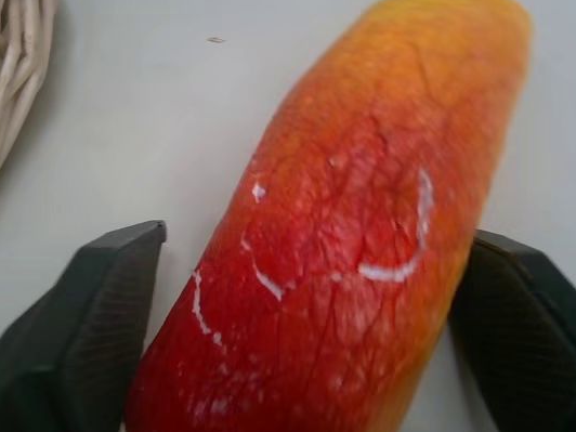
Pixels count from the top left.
Q: Tell me the distance from the camera to point (x=367, y=224).
A: About 6.4 centimetres.
Q: Measure how far point (x=367, y=224) and point (x=393, y=291) are from each other.
A: About 1.0 centimetres.
Q: Estimate the real-world distance between point (x=209, y=251) and point (x=188, y=286).
A: About 0.7 centimetres.
Q: Tell me the distance from the camera to point (x=209, y=251).
A: About 7.3 centimetres.
